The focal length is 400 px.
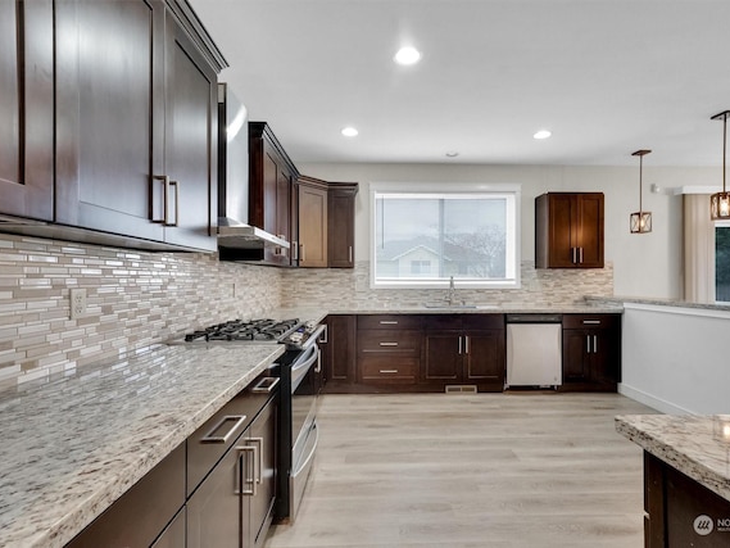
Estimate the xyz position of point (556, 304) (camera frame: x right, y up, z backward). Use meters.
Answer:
(2.32, -0.37, -4.83)

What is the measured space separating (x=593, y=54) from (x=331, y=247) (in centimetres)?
295

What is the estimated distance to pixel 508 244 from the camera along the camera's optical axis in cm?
497

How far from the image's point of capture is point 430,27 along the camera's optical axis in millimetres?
2180

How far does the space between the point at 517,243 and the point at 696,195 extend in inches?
87.9

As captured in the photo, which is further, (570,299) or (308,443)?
(570,299)

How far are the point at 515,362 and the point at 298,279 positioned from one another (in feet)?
8.56

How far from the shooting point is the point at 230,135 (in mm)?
2166

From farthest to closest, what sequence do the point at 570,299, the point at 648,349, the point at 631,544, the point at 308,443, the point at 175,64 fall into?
the point at 570,299, the point at 648,349, the point at 308,443, the point at 631,544, the point at 175,64

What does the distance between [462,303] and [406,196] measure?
57.9 inches

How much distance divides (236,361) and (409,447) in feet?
5.87

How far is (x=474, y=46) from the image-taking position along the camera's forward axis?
2346 millimetres

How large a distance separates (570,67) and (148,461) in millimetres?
2999

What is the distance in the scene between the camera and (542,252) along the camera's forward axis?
4673 mm

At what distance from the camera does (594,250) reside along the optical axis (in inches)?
177

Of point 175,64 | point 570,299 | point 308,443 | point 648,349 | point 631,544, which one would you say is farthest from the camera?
point 570,299

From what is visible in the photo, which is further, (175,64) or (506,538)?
(506,538)

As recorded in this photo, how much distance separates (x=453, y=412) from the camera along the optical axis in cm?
364

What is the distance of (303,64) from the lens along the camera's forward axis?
2.60 meters

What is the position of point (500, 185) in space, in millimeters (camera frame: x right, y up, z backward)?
(1657, 1076, -4860)

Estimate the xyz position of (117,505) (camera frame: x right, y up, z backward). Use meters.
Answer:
(-0.43, -0.40, -0.72)

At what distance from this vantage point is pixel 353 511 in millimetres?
2125
